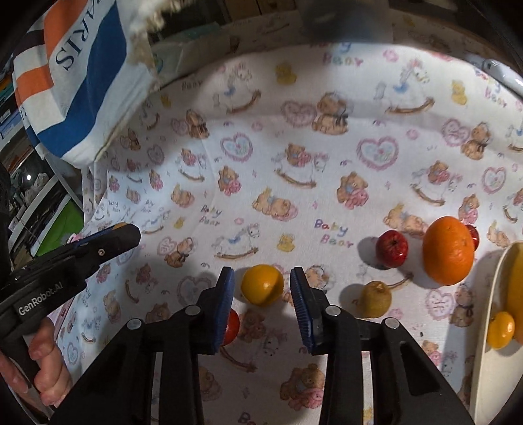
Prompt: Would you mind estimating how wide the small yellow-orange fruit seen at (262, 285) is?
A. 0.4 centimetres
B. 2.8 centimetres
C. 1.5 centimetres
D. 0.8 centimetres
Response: B.

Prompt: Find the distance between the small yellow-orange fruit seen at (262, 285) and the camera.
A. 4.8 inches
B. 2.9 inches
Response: A.

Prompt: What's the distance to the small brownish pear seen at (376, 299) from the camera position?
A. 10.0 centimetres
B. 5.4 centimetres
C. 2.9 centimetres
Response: A.

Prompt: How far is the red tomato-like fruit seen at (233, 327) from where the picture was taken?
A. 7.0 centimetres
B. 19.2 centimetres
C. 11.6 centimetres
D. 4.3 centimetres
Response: C.

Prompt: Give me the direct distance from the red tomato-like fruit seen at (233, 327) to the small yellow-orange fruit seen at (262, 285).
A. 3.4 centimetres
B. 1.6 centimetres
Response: A.

